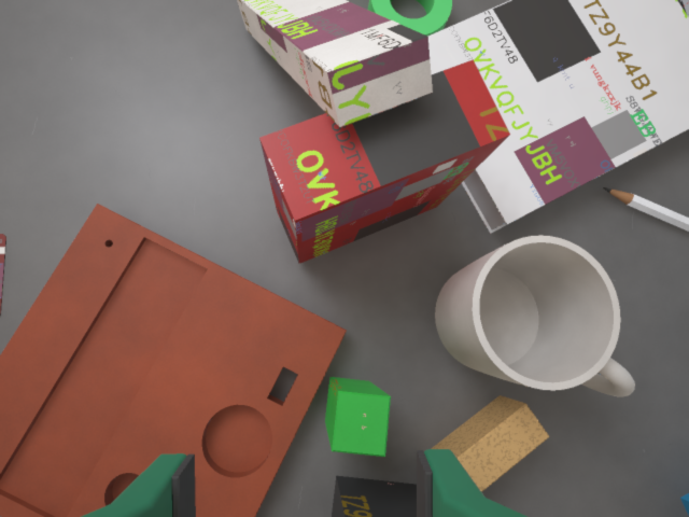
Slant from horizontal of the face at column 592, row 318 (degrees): 89 deg
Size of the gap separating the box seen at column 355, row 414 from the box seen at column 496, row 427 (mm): 41 mm
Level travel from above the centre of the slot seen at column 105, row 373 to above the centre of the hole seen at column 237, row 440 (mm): 85 mm
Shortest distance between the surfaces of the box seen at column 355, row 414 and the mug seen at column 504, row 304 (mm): 51 mm
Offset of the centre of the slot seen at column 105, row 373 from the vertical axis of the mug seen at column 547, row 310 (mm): 237 mm
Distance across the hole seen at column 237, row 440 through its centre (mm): 40 mm
